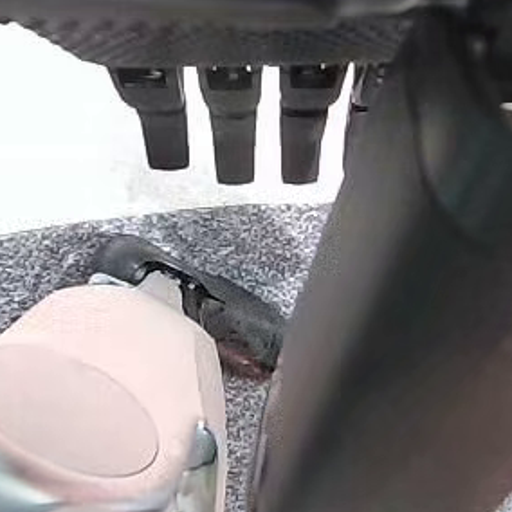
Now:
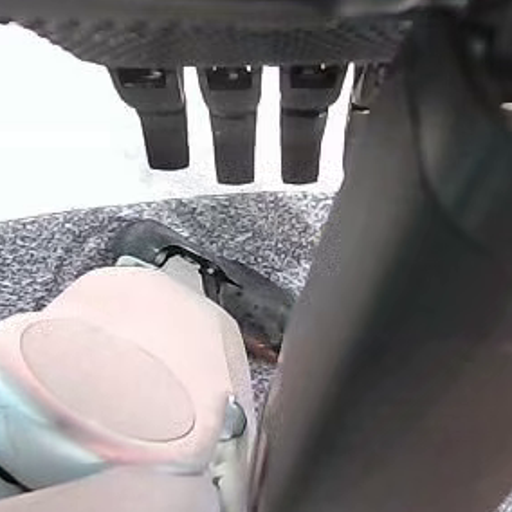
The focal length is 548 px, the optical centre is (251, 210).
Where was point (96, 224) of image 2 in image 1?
[75, 240]
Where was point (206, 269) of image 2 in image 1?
[187, 285]
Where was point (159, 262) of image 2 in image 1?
[137, 278]
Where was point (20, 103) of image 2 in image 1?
out of view
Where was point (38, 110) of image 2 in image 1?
[15, 126]
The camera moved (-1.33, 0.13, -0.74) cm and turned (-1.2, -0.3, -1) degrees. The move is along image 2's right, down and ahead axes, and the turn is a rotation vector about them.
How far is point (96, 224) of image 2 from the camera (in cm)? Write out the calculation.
In image 1: (75, 240)
Lens distortion: small
Without the rotation = (75, 240) rotated by (1.2, 0.3, 1) degrees = (78, 225)
Disparity in x = 78 − 96 = -18 px
Pixels from centre = 78 − 251 = -173 px
Depth = (focal length × move right − pixels from centre × move ahead) / disparity = (548 × (-1.33) − (-173) × (-0.74)) / (-18) = (-728.84 − 128.02) / (-18) = -856.86 / (-18) = 47.6 cm
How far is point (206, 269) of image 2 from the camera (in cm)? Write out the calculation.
In image 1: (187, 285)
Lens distortion: small
Without the rotation = (187, 285) rotated by (1.2, 0.3, 1) degrees = (189, 272)
Disparity in x = 189 − 206 = -17 px
Pixels from centre = 189 − 251 = -62 px
Depth = (focal length × move right − pixels from centre × move ahead) / disparity = (548 × (-1.33) − (-62) × (-0.74)) / (-17) = (-728.84 − 45.88) / (-17) = -774.72 / (-17) = 45.6 cm
